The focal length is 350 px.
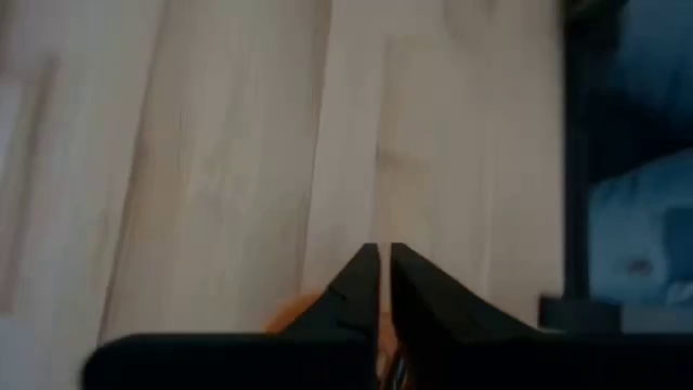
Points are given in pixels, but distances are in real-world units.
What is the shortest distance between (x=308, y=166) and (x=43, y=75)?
0.702 feet

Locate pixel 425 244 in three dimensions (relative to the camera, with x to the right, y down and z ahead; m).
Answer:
(0.057, 0.034, 0.262)

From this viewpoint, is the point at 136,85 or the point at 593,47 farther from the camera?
the point at 593,47

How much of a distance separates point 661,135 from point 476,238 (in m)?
0.18

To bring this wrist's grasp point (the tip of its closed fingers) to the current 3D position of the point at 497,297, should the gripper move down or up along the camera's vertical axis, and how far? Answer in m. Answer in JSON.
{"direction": "down", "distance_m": 0.054}

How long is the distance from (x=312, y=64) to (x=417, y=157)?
0.11 m

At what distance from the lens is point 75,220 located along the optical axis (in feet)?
0.83

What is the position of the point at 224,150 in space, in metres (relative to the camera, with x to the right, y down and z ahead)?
(-0.094, -0.036, 0.265)

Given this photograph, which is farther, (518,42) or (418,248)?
(518,42)

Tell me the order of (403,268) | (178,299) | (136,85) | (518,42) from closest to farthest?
(403,268)
(178,299)
(136,85)
(518,42)

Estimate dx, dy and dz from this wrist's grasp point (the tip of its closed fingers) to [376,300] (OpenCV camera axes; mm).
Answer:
(-5, 1, -41)

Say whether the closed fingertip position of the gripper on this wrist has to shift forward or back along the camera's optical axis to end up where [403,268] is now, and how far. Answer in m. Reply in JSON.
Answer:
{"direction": "back", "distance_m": 0.025}

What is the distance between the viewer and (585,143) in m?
0.28

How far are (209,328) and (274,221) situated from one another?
0.287ft

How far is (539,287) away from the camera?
0.858 feet

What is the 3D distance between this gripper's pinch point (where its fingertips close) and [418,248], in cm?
15.9

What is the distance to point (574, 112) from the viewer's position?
0.28m

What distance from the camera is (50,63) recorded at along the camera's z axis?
0.876 ft

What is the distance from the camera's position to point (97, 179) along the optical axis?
25.7cm

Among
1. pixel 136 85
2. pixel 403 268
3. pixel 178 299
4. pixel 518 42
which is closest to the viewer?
pixel 403 268

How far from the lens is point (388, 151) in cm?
27.1

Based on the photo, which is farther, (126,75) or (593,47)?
(593,47)

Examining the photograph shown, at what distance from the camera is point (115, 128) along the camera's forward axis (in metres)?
0.26

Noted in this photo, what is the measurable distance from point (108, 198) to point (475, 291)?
279 millimetres

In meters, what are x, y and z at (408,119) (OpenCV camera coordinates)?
(0.047, -0.062, 0.275)

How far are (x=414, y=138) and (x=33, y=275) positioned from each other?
0.29 meters

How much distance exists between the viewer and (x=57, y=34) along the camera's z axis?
0.27 meters
